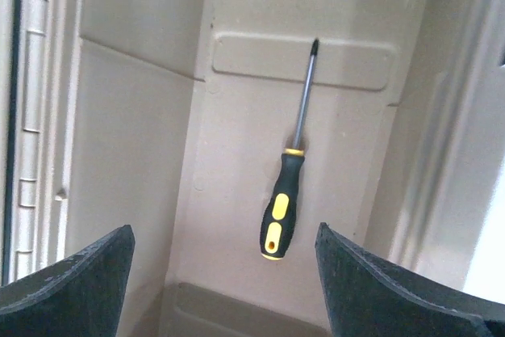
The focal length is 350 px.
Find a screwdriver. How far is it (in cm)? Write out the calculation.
Position in the image: (278, 222)
Edge pixels: (271, 259), (315, 40)
Apparent size = sqrt((315 - 271)^2 + (259 - 40)^2) = 223 px
True size ≈ 20.2 cm
Distance from the camera = focal length * true size / apparent size = 350 * 20.2 / 223 = 31.7 cm
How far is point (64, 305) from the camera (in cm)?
8.5
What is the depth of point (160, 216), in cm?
34.5
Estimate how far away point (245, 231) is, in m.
0.355
